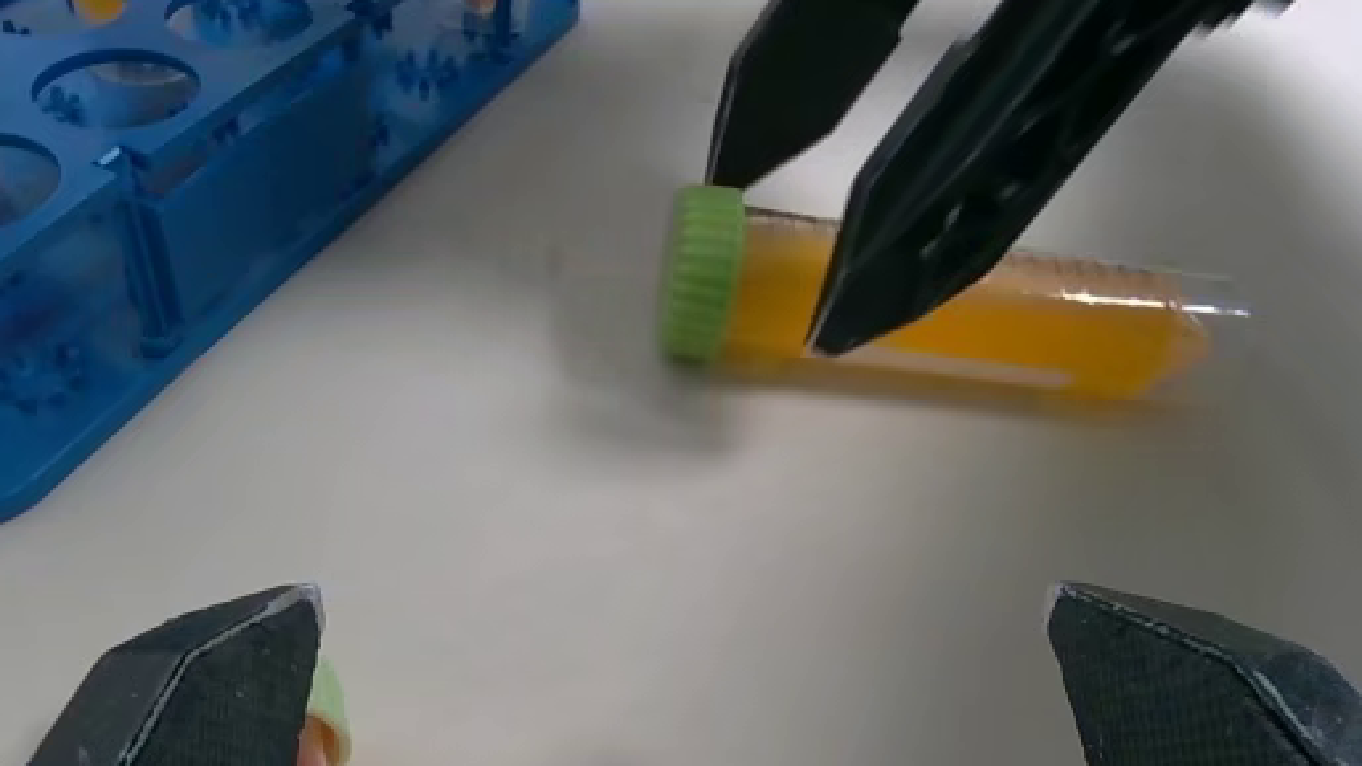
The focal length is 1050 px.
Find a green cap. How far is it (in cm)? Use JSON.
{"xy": [708, 221], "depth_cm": 19.4}
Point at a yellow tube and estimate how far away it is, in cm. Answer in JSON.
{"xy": [1055, 327], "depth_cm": 20.2}
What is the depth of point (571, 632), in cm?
16.8
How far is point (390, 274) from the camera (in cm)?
22.6
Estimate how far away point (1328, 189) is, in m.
0.285
